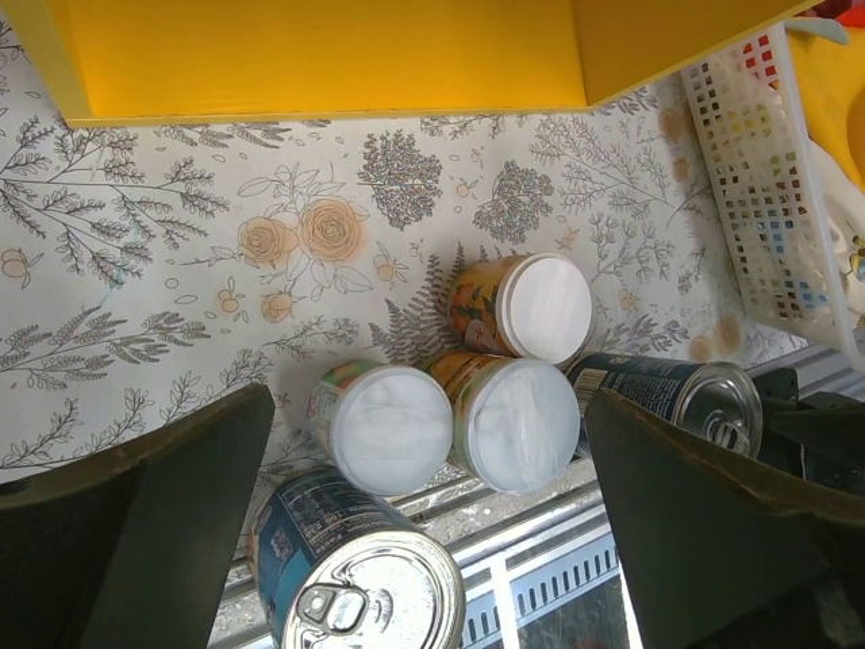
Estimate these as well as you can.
Looking at the plastic lid seen at (392, 438), how wide is it? -> approx. 2.5 inches
Camera-wise, the tall can seen at (710, 399) or the plastic lid seen at (392, 438), which is closer? -> the plastic lid
What is the distance between the plastic lid seen at (392, 438) and the tin seen at (521, 307), measured point to point? -> approx. 4.0 inches
Estimate the distance between the camera and the tin seen at (521, 307). -> approx. 11.7 inches
